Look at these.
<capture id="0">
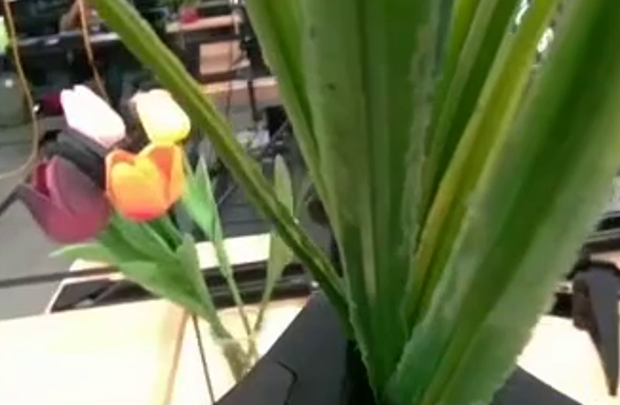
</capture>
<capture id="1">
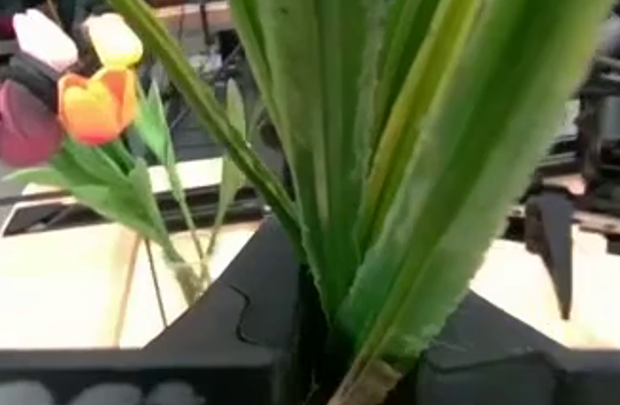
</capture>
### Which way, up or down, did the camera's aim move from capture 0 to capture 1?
down

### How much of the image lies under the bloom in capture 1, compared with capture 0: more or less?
more

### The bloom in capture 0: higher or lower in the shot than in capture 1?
lower

